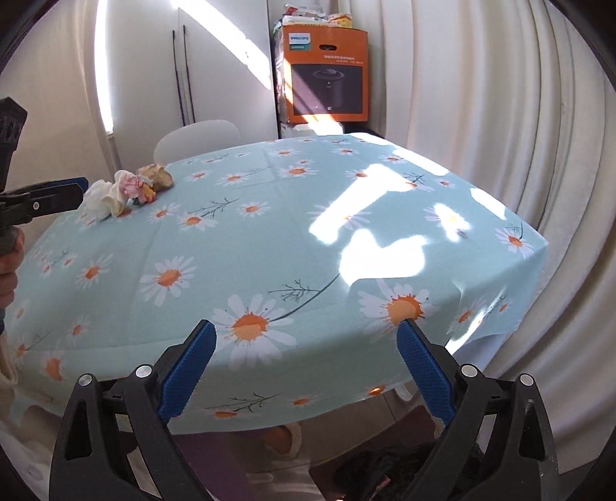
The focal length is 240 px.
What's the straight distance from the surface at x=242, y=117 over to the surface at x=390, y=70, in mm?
Roughly 826 millimeters in a straight line.
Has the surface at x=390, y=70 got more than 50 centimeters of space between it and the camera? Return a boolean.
true
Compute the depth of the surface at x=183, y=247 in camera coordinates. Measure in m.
0.225 meters from the camera.
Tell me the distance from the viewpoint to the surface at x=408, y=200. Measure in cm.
That's 27.5 centimeters.
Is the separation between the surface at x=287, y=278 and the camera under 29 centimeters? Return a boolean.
true
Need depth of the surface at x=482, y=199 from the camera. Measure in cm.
Roughly 28.3 centimeters from the viewpoint.
